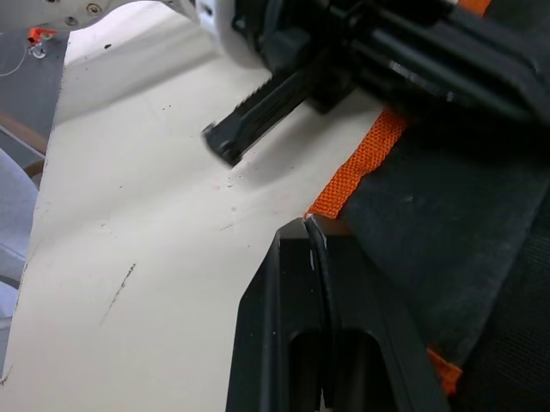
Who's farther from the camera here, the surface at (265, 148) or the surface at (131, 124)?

The surface at (131, 124).

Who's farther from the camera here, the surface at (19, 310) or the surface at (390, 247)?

The surface at (19, 310).

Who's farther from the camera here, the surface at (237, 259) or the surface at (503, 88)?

The surface at (237, 259).

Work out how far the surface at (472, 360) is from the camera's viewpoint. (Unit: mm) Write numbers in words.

Seventy-three millimetres.

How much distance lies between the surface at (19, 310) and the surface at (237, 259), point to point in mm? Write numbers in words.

Eighty-seven millimetres.

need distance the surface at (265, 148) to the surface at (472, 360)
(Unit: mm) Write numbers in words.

Eighty-nine millimetres.

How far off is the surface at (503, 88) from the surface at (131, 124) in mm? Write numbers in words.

One hundred fifty millimetres.

